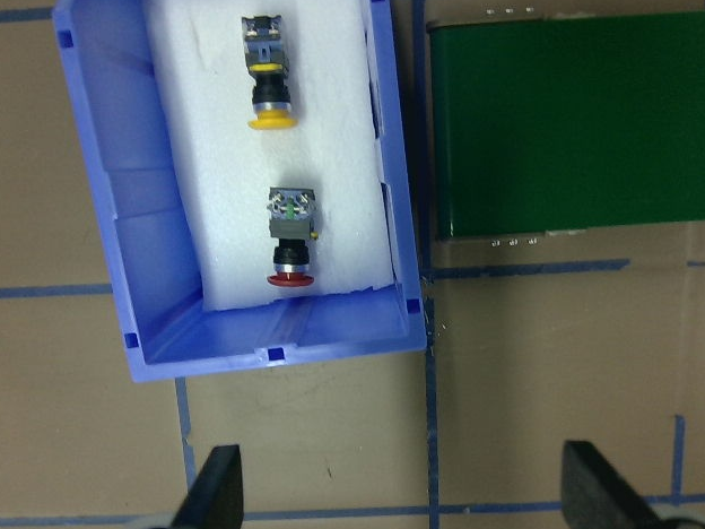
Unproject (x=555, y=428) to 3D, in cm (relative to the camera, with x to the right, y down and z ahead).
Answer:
(19.7, 16.0, 50.6)

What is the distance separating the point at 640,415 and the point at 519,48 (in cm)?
36.2

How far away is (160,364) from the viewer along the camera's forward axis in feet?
1.159

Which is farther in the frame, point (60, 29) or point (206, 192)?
point (206, 192)

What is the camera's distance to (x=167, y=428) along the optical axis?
0.515 m

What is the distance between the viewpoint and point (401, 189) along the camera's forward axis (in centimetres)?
33.1

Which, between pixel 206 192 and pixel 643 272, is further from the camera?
pixel 643 272

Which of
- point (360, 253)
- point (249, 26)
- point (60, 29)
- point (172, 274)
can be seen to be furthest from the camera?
point (360, 253)

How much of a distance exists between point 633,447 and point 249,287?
400mm

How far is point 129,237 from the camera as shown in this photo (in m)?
0.355

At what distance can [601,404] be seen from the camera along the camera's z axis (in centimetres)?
50.0

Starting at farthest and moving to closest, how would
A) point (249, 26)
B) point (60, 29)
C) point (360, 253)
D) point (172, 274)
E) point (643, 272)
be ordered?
point (643, 272), point (360, 253), point (172, 274), point (249, 26), point (60, 29)

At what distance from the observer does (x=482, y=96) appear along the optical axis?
38.2 centimetres

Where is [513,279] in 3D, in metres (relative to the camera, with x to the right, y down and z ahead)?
(0.148, 0.014, 0.481)

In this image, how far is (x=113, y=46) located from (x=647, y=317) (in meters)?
0.499

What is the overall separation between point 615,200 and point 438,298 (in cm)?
17.0

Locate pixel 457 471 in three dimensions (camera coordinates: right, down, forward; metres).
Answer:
(0.103, 0.205, 0.516)

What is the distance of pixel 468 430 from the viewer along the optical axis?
0.508m

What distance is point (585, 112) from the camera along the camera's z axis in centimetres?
38.4

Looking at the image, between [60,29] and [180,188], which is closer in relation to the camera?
[60,29]

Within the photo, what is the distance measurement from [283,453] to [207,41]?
1.250 feet

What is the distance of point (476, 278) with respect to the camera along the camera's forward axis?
0.482 m

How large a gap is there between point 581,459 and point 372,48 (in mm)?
294
